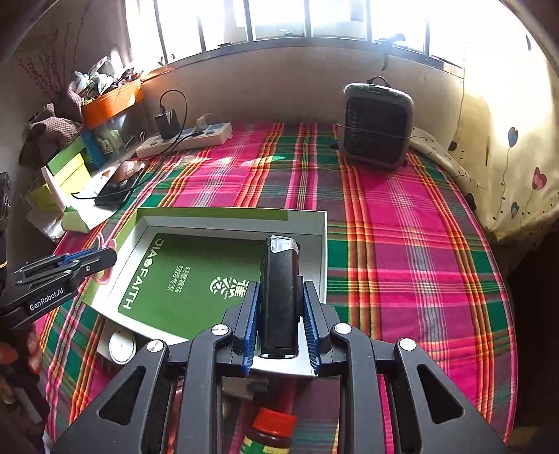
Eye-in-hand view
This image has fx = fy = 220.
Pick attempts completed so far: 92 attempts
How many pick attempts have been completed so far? So far, 92 pick attempts have been completed.
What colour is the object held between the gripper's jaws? The object between the jaws is black.
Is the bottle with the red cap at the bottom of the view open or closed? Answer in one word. Closed
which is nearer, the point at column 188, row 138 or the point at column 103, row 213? Between the point at column 188, row 138 and the point at column 103, row 213, the one more in the foreground is the point at column 103, row 213.
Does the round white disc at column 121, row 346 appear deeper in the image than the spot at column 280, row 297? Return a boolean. true
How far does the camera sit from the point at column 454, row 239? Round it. From where the picture was taken, the point at column 454, row 239 is about 21 cm away.
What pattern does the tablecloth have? The tablecloth has a plaid pattern.
